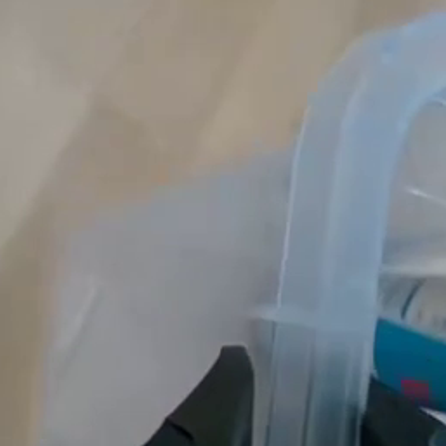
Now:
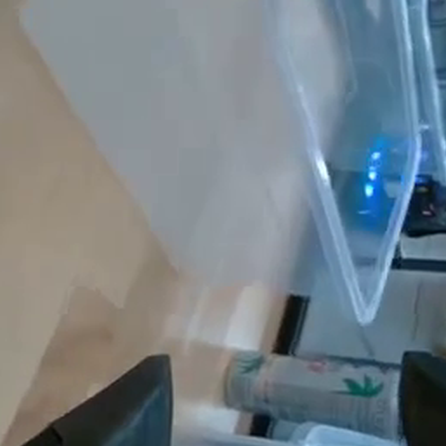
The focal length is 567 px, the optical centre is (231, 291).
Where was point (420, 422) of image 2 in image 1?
on the gripper
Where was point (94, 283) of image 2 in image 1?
out of view
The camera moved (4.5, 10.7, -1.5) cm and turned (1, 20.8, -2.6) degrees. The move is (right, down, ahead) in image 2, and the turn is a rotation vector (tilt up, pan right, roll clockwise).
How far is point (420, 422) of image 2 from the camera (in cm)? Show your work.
In image 1: it moves with the camera, so can't triangulate
Estimated depth: about 9.9 cm
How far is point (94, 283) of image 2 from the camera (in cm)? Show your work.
In image 1: out of view, so can't triangulate
Estimated depth: about 35.2 cm
